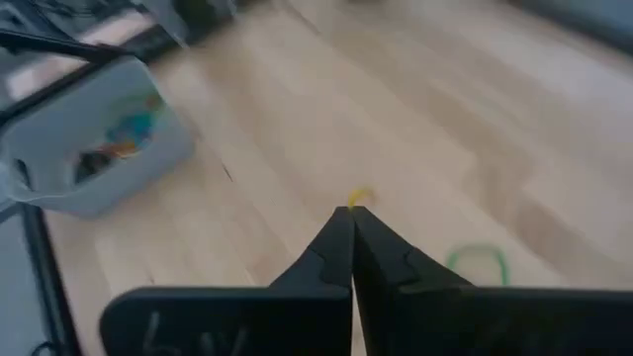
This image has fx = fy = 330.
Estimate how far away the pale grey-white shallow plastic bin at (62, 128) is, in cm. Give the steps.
Physical size: about 15.7 cm
Edges: (56, 96), (120, 199)
Apparent size = sqrt((120 - 56)^2 + (199 - 96)^2) = 121 px
Distance = focal length * physical size / apparent size = 330 * 15.7 / 121 = 42.8 cm
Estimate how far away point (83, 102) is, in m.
0.436
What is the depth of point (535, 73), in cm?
41.5
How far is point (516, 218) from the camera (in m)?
0.331
